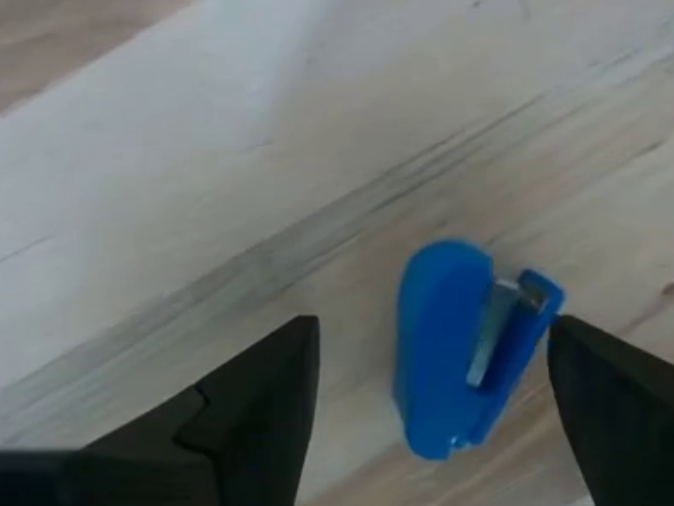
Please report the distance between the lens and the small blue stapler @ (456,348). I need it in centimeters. 10.4
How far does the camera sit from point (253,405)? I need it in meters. 0.070
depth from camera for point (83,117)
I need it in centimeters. 10.4
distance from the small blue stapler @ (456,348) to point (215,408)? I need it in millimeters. 51
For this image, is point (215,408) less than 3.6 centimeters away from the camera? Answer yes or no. no
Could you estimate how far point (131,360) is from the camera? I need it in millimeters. 115
